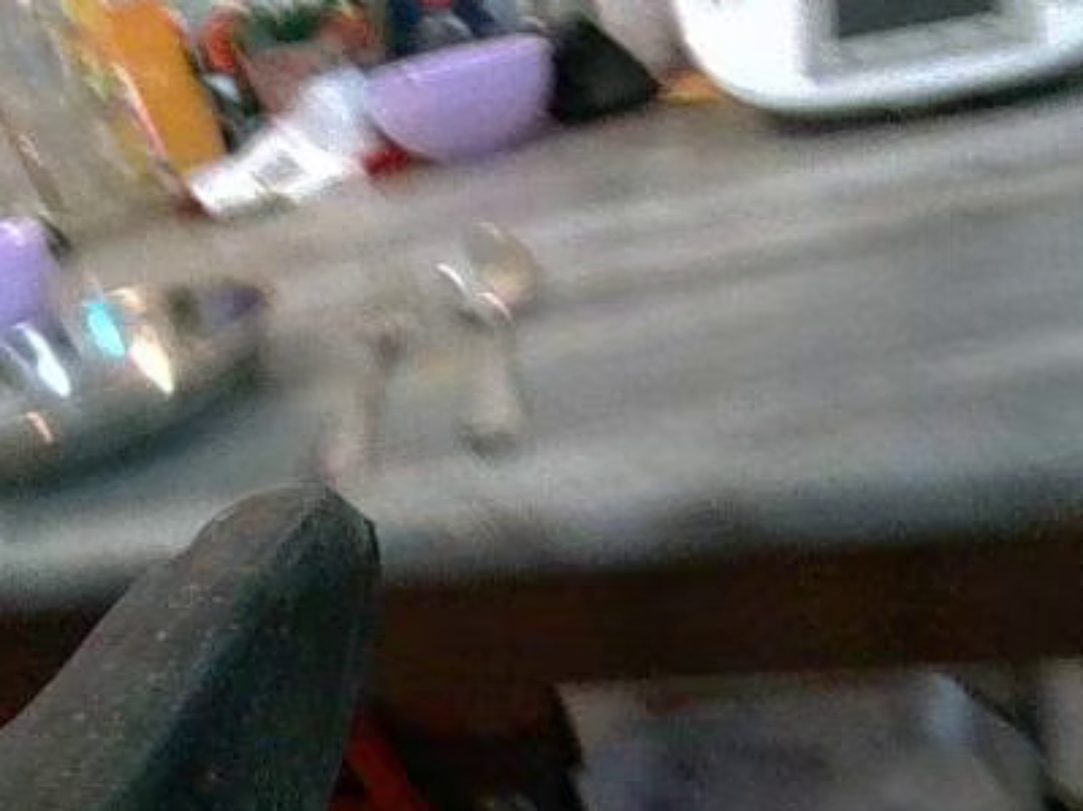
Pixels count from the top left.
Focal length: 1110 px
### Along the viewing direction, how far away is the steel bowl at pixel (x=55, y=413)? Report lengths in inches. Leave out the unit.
17.7

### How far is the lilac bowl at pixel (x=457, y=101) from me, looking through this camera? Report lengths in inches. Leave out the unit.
30.8

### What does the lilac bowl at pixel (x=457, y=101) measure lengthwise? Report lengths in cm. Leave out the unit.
13.2

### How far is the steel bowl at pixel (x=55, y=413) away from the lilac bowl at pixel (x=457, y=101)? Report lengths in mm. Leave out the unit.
430

